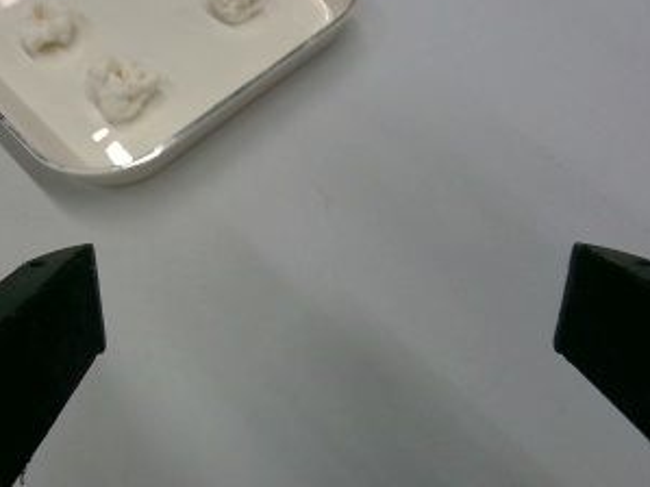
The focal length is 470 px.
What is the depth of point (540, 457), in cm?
13.0
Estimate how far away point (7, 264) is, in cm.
15.4
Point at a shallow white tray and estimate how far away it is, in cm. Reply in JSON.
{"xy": [144, 20], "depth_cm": 20.7}
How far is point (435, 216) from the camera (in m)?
0.166
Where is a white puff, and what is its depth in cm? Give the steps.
Location: (122, 83)
Edge pixels: (98, 63), (142, 108)
Span in pixels = √((142 - 98)² + (108 - 63)²) = 63 px
Physical span ≈ 2.3 cm
Distance from the camera = focal length × physical span / span in pixels = 470 × 2.3 / 63 = 17.2 cm
